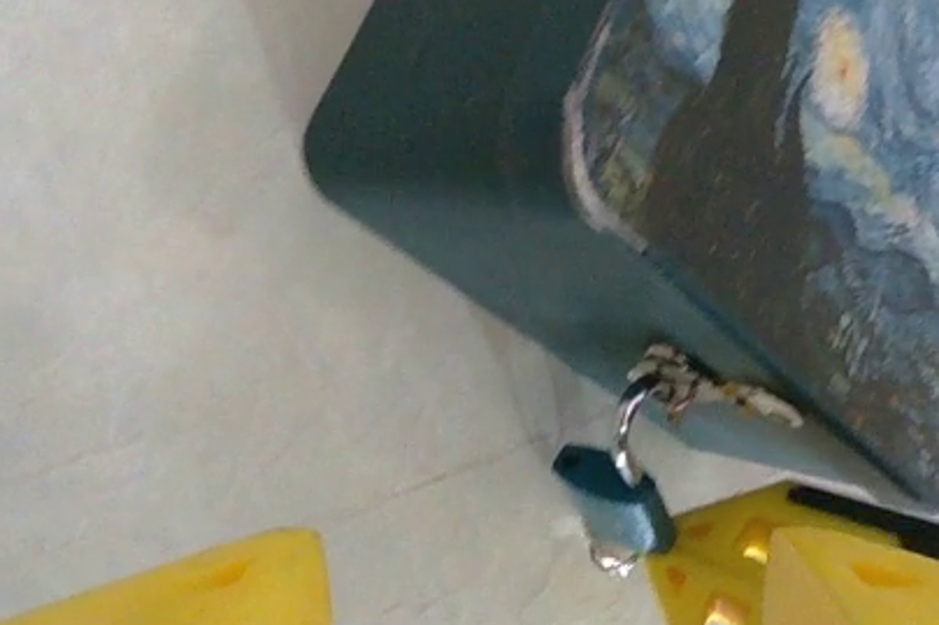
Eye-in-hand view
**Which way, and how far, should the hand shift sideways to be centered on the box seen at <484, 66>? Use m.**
Around 0.009m to the left.

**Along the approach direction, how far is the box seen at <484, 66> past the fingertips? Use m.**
Still 0.076m.

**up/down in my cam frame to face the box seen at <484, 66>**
Up, in its own frame.

